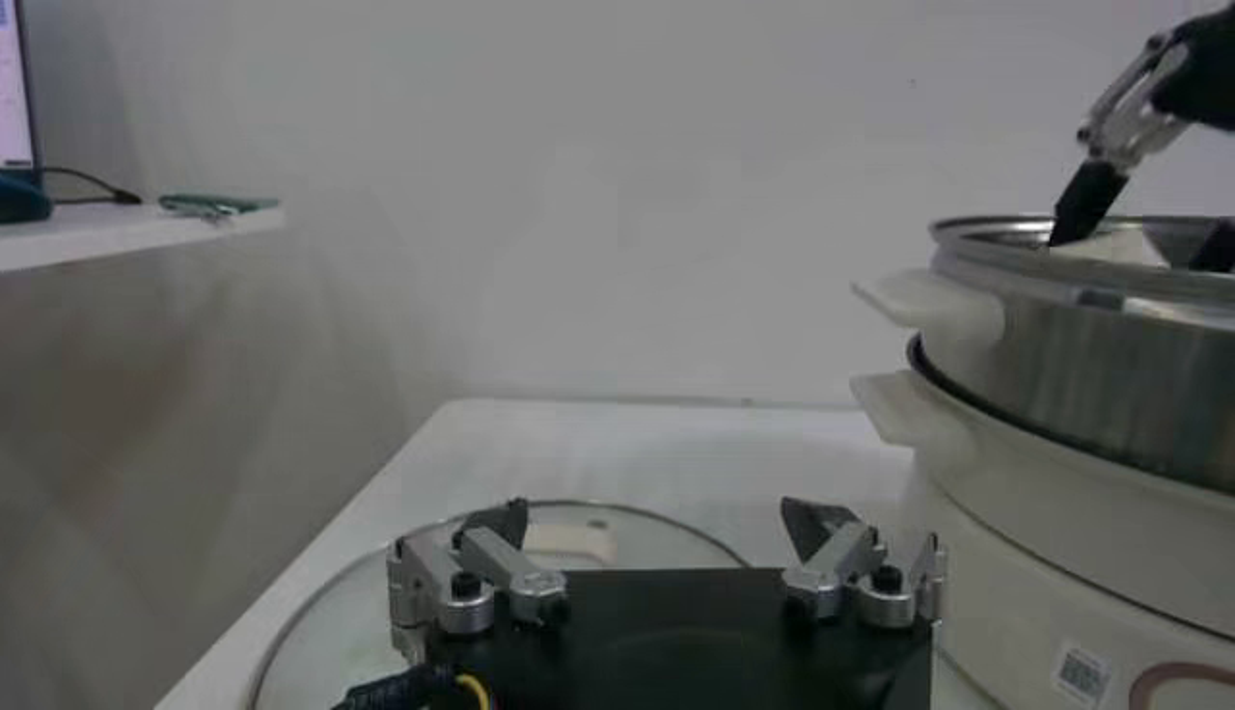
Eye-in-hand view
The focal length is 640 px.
What's the end-to-end length of the handle at pixel (919, 300)? -> approximately 7.1cm
